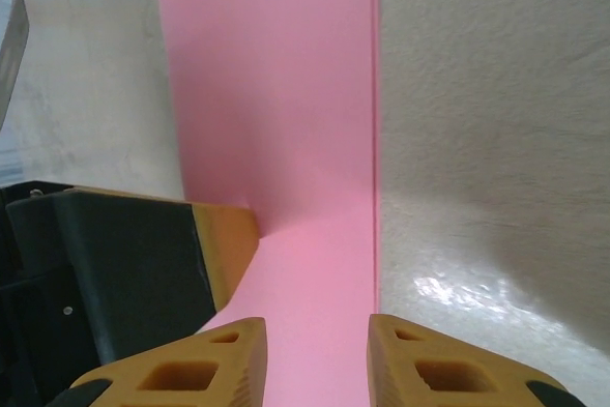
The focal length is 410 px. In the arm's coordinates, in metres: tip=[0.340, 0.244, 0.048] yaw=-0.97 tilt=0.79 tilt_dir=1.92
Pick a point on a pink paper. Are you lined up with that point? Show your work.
Pink paper: at (272, 39)
Spot straight below the gripper: (409, 275)
Error right in the image ≈ -0.057 m
Error up in the image ≈ 0.068 m
Image right, in the arm's axes = (cos(yaw), sin(yaw)) = (cos(-0.97), sin(-0.97)) = (0.565, -0.825)
Image up, in the arm's axes = (-sin(yaw), cos(yaw)) = (0.825, 0.565)
Move = error right · image right + error up · image up = -0.057 · (0.565, -0.825) + 0.068 · (0.825, 0.565) = (0.024, 0.085) m
Goal = tip + move = (0.340, 0.244) + (0.024, 0.085) = (0.364, 0.329) m
Distance to move = √(0.024² + 0.085²) = 0.088 m
Lined up (within 0.02 m)? 0.088 ≥ 0.02, so no
